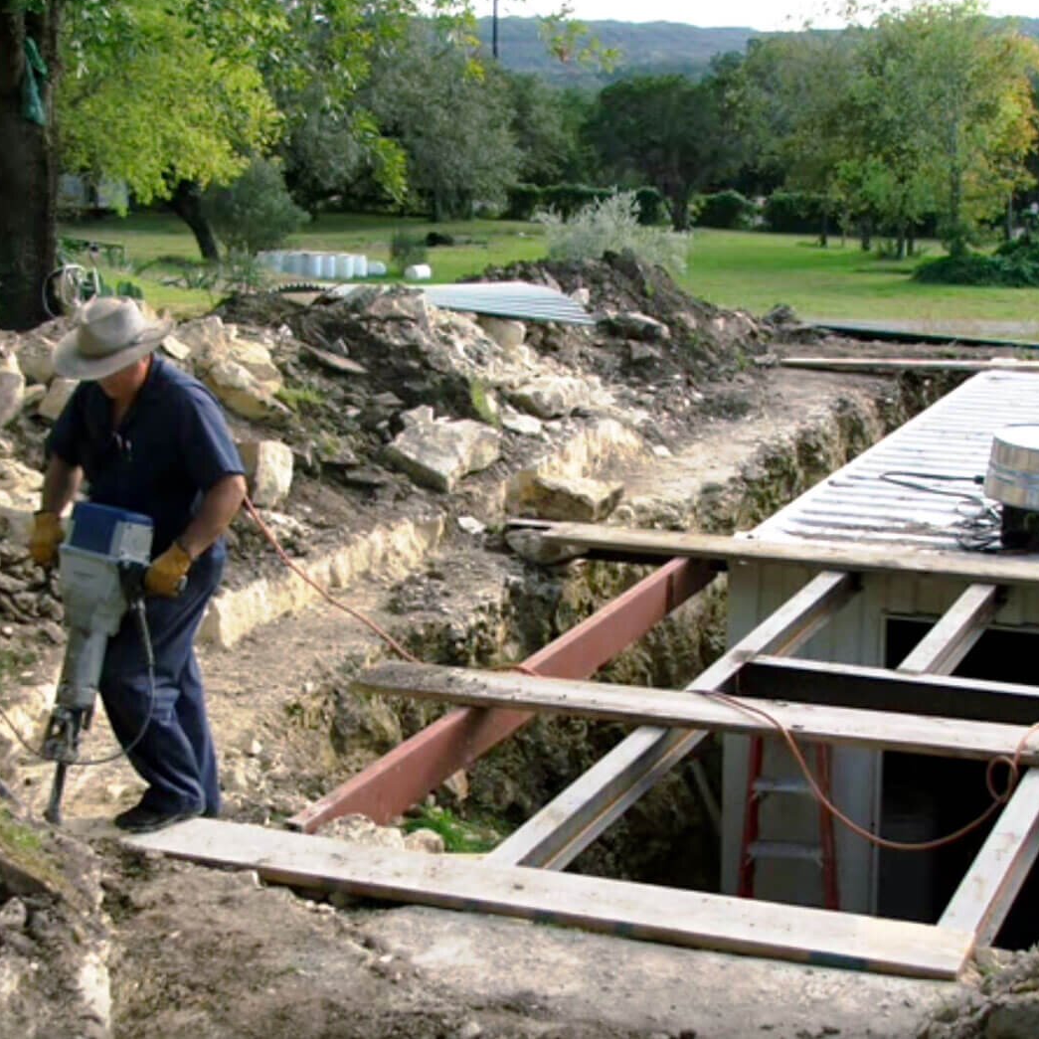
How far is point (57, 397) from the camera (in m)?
8.984
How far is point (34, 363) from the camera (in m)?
9.281
